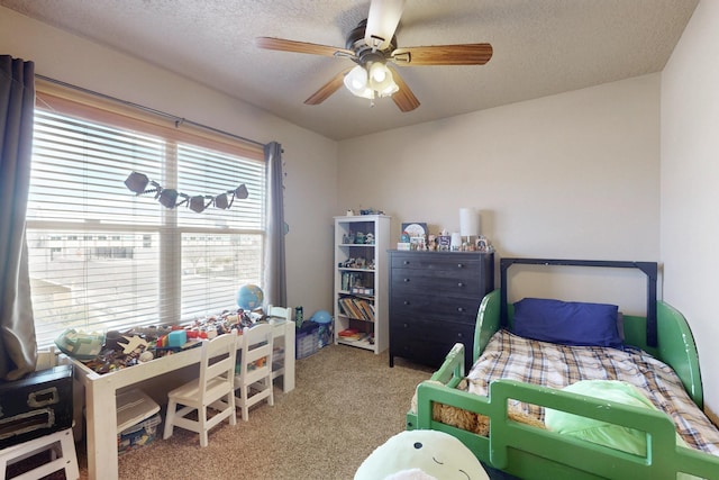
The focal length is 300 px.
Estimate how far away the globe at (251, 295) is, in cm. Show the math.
Opposite edges: (236, 297), (263, 297)
Physical size ≈ 22.7 cm
Size in the image = 263 − 236 = 27 px
Distance = focal length × physical size / size in the image = 300 × 22.7 / 27 = 252.2 cm
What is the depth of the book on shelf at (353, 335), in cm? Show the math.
Opposite edges: (337, 333), (370, 336)
Physical size ≈ 38.7 cm
Size in the image = √((370 − 337)² + (336 − 333)²) = 33 px
Distance = focal length × physical size / size in the image = 300 × 38.7 / 33 = 351.8 cm
